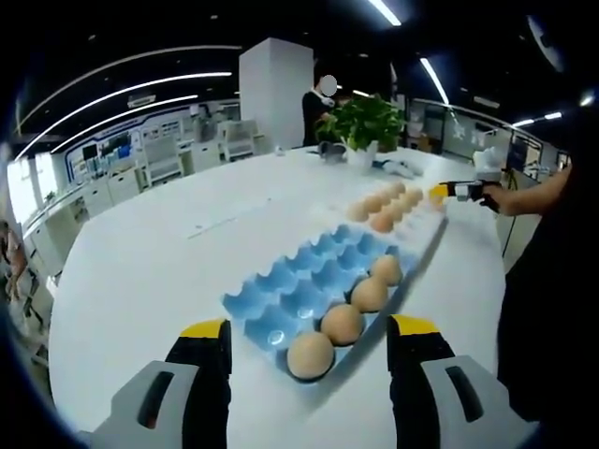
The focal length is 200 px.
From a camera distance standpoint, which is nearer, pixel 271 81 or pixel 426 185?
pixel 426 185

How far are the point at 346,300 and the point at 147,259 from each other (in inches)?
14.85

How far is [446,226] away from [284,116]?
3.161 m

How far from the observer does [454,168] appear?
1.014 meters

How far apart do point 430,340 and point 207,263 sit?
326mm

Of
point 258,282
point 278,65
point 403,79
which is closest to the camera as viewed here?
point 258,282

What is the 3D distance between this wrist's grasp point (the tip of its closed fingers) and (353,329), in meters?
0.071

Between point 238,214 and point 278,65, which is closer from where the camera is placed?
point 238,214

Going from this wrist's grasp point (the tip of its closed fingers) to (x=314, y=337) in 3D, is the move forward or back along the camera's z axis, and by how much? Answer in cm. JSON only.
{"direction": "forward", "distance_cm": 2.5}

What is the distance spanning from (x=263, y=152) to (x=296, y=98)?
3.702ft

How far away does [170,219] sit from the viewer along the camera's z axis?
1.457 feet

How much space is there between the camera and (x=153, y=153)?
1.670 metres

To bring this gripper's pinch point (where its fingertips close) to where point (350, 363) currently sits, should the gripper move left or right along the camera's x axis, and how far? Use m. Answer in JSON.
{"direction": "right", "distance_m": 0.049}

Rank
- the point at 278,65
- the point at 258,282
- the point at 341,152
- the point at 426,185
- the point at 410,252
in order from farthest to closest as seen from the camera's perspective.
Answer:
the point at 278,65, the point at 341,152, the point at 426,185, the point at 410,252, the point at 258,282

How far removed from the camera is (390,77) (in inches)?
56.88

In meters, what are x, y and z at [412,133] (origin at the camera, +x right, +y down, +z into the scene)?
(3.467, -3.070, 5.253)

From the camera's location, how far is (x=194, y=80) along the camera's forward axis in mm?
3936

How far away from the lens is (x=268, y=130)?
292.4 cm

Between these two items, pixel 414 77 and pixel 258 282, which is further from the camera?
pixel 414 77

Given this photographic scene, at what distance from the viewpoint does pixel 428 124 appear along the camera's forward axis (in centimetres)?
480.5

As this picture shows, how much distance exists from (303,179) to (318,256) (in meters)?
0.442

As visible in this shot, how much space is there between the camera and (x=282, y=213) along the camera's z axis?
17.74 inches

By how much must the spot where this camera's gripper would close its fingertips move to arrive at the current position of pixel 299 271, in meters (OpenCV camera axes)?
(-0.005, 0.003, 0.112)

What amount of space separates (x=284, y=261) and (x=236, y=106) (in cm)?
721.4

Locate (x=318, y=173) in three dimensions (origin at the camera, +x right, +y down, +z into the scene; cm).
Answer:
(4.9, -20.4, 72.9)

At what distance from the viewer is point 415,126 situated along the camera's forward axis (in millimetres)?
5134

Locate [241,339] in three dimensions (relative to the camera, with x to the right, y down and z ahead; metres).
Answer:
(-0.073, 0.127, 0.192)
